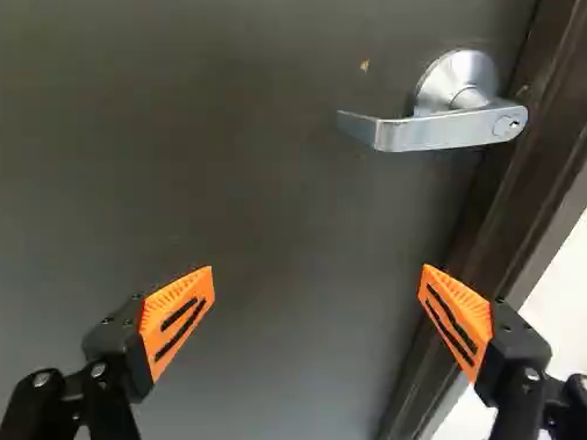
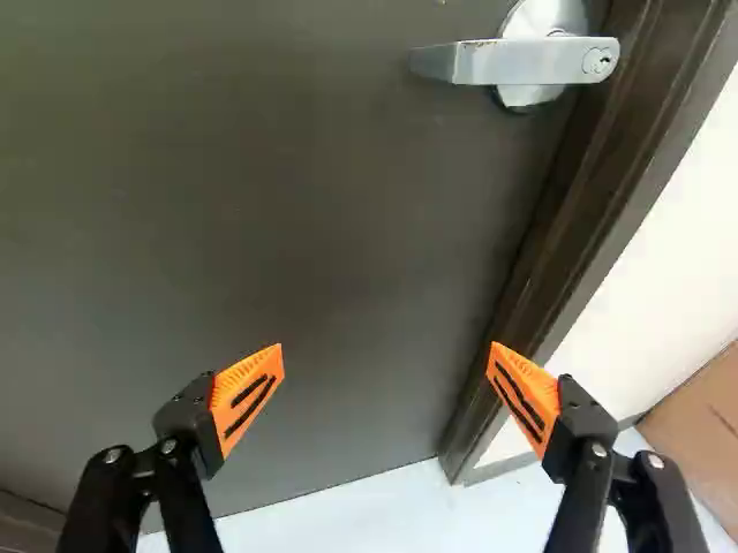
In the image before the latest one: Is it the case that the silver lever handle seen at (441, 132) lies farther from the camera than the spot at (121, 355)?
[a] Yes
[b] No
a
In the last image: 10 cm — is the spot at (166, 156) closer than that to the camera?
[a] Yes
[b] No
b
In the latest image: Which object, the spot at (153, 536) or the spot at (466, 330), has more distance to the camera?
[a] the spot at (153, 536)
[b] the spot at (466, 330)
a
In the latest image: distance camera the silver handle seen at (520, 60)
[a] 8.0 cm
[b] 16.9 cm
b
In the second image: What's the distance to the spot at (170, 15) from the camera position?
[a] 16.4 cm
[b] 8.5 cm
a
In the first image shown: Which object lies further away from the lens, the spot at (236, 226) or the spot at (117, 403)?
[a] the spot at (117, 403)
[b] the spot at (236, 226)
b
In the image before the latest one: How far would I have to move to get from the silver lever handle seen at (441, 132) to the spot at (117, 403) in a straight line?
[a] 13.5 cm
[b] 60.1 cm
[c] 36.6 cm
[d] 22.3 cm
d
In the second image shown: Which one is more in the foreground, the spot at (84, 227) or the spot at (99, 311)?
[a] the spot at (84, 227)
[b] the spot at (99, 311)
a
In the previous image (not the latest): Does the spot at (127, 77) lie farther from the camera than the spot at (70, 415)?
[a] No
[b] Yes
b
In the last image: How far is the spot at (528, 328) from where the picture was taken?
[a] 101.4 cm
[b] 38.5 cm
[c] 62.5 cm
b
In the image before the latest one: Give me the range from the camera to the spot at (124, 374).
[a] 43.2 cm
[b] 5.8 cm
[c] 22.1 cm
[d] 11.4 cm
d
